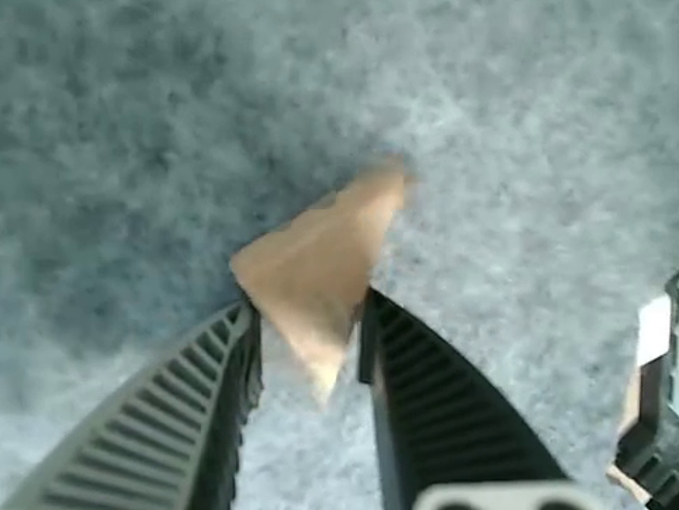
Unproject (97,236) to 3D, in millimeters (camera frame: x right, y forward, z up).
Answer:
(-40, 105, 3)

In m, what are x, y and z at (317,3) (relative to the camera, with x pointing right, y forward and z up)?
(-0.004, 0.103, 0.041)

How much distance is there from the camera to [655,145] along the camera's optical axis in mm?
146

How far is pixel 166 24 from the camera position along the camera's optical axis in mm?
94

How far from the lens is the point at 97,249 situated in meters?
0.11

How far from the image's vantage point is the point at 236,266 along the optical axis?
117 millimetres

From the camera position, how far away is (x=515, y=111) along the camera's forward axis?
130 mm

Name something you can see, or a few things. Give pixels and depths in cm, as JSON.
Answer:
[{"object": "tan triangle", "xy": [315, 264], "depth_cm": 11.8}]

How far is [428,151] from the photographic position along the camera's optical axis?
0.13m

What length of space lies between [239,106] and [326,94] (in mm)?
16

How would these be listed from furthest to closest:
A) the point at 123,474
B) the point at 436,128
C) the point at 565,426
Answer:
the point at 565,426 > the point at 436,128 > the point at 123,474

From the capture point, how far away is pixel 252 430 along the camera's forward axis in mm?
143

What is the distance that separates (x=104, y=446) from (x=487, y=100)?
9.2cm

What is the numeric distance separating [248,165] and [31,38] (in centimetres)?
3.9

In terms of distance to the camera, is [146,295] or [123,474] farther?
[146,295]

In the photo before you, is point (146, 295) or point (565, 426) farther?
point (565, 426)

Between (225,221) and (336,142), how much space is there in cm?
2.5

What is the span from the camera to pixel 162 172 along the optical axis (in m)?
0.10
